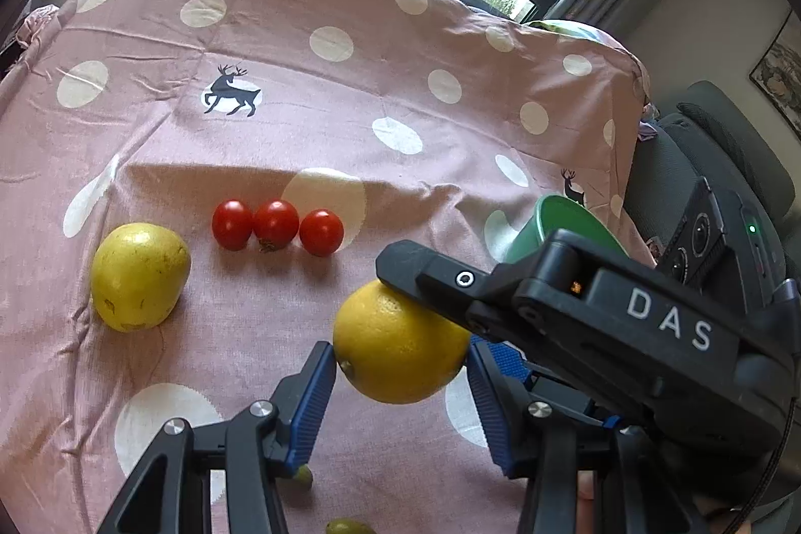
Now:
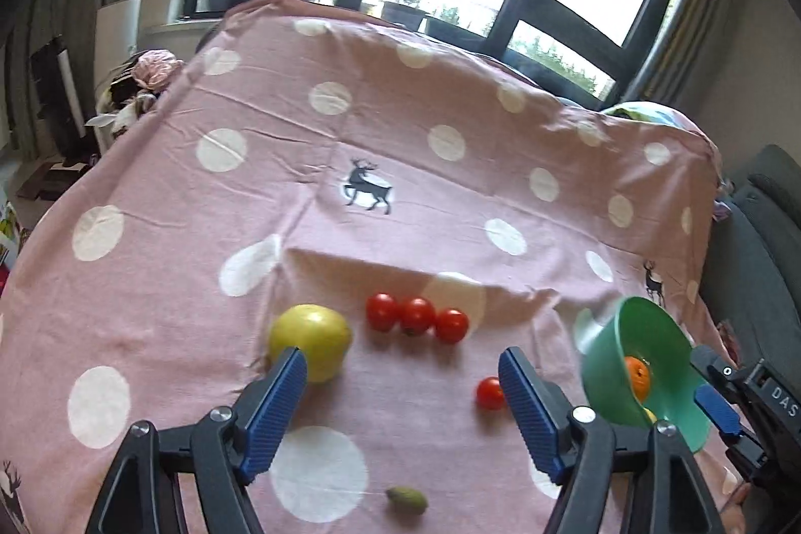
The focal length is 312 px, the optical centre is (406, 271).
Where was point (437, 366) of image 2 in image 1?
[307, 286]
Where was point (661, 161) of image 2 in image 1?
[581, 72]
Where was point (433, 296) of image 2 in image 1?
[296, 198]
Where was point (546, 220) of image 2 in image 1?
[448, 122]
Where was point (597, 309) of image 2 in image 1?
[511, 212]
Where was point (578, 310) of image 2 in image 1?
[488, 211]
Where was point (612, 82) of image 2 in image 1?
[531, 6]
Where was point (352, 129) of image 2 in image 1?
[223, 38]
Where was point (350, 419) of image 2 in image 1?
[200, 369]
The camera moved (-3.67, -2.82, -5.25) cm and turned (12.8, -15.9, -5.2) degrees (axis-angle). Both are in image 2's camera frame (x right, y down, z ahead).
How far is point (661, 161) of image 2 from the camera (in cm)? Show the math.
Same point in image 1: (581, 72)
Lens distortion: too large to triangulate
Estimated depth ~ 47.8 cm
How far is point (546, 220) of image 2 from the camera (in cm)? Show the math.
Same point in image 1: (448, 122)
Lens distortion: too large to triangulate
Estimated depth ~ 46.8 cm
